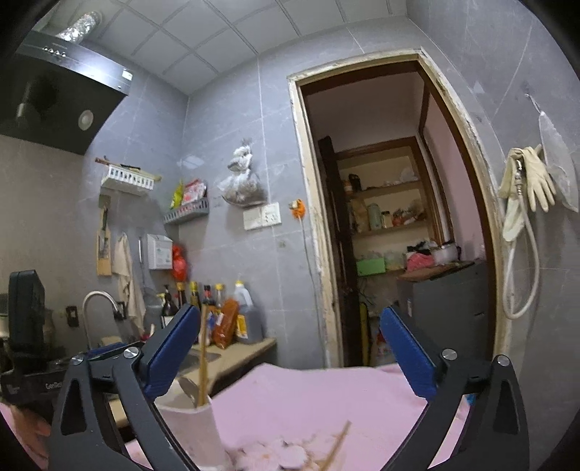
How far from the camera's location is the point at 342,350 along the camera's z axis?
0.786 m

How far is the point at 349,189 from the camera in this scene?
6.727ft

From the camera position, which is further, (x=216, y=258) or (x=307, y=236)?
(x=216, y=258)

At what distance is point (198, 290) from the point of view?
1.045 meters

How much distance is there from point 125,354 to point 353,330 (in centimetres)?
158.1

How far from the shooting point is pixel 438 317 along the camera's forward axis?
2.924 feet

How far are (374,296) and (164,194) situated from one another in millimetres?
1883

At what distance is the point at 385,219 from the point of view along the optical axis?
1933mm

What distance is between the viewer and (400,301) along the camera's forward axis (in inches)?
52.65

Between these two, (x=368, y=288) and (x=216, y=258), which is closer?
(x=216, y=258)

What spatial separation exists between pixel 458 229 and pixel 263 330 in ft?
5.013

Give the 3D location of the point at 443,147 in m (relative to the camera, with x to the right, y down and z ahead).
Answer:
(1.123, -0.685, 1.218)

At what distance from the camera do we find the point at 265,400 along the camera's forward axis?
378 mm

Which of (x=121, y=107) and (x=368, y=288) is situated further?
(x=368, y=288)

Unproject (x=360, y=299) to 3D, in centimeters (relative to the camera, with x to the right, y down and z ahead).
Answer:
(68.9, 54.7, 198.3)

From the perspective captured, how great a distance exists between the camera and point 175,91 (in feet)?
3.789

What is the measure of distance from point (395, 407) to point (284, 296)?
62.1 cm

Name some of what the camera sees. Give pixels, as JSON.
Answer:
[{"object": "holder", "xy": [189, 424]}, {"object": "chopstick", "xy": [335, 447]}]
